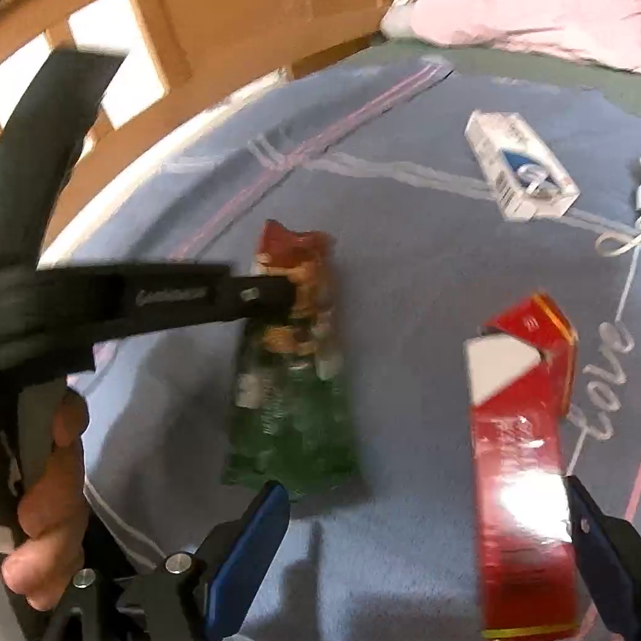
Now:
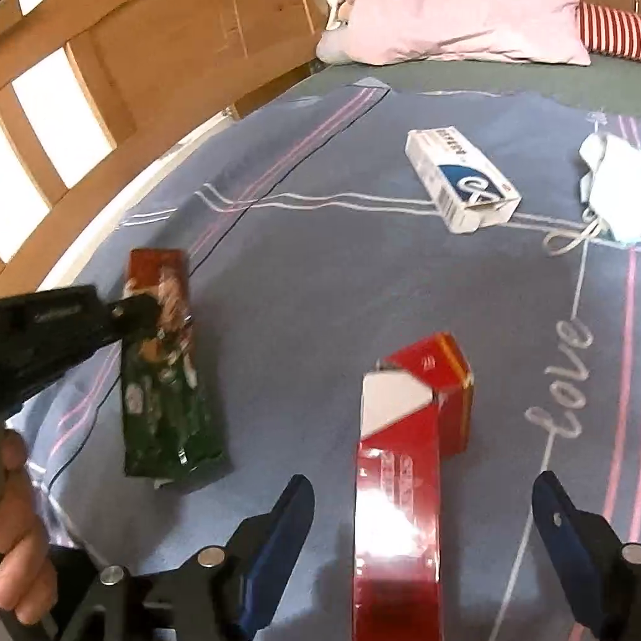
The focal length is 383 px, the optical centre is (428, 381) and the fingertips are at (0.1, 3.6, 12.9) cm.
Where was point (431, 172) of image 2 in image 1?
[492, 155]
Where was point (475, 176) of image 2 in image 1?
[535, 166]
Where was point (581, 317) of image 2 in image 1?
[624, 322]
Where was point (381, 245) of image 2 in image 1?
[434, 221]
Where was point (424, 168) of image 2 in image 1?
[485, 150]
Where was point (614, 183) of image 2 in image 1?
out of view
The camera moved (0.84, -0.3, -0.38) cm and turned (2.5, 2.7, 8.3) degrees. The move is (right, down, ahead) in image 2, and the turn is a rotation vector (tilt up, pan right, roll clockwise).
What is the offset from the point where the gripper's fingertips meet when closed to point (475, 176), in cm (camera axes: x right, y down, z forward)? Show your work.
Match in image 1: (535, 166)
Lens distortion: too large to triangulate
Depth ≈ 23.7 cm
Right of the camera ≈ 3.2 cm
Down from the camera ≈ -14.2 cm
Offset = (right, down, depth) − fingertips = (3.2, -14.2, 23.7) − (0.1, 3.6, 12.9) = (3.1, -17.8, 10.8) cm
Between the fingers? no
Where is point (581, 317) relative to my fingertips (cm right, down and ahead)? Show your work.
Match in image 1: (624, 322)
Lens distortion: too large to triangulate
Depth ≈ 19.1 cm
Right of the camera ≈ 8.1 cm
Down from the camera ≈ -3.4 cm
Offset = (right, down, depth) − fingertips = (8.1, -3.4, 19.1) − (0.1, 3.6, 12.9) = (8.0, -7.0, 6.2) cm
Between the fingers? no
